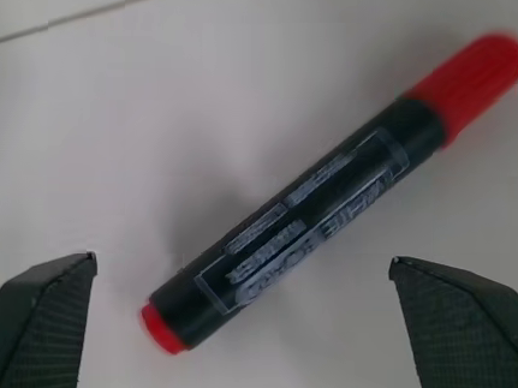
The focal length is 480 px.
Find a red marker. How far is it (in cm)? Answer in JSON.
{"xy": [321, 222], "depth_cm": 11.9}
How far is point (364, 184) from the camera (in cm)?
12.0
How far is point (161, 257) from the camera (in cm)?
13.8
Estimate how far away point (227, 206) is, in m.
0.14
